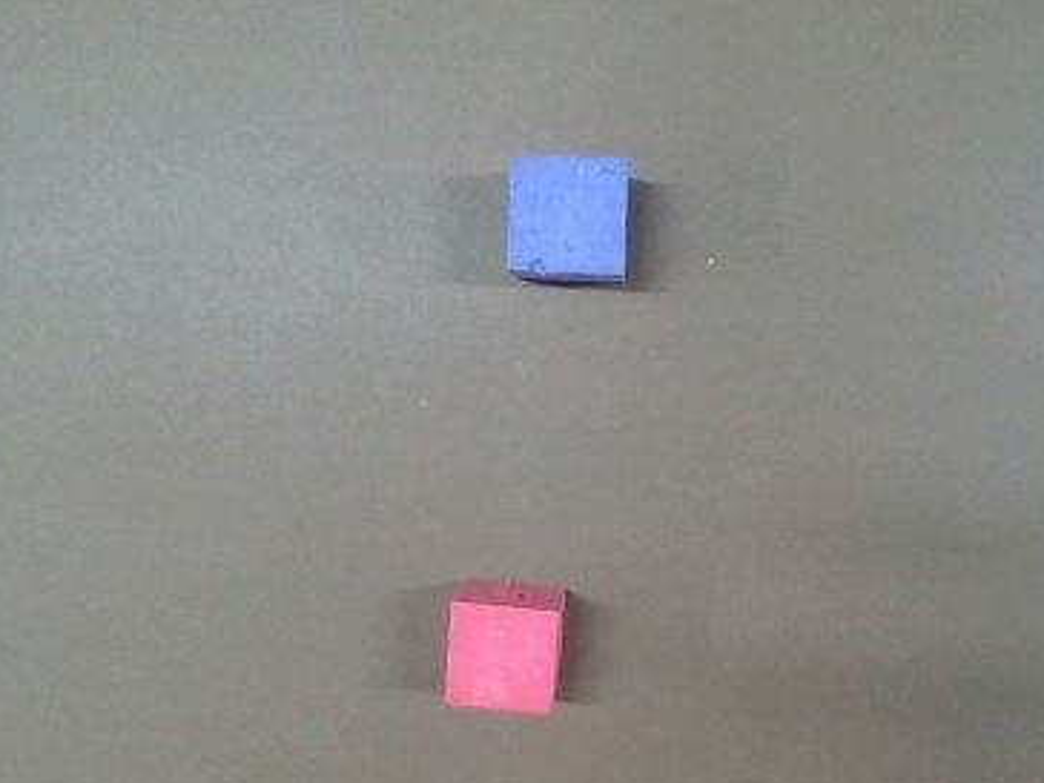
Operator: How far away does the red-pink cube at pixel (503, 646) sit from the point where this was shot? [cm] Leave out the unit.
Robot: 60.9
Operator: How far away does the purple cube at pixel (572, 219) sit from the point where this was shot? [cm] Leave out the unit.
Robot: 57.2
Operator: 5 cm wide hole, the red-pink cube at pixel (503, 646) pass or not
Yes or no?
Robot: No
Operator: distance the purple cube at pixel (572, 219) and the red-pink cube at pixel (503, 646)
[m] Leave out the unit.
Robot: 0.229
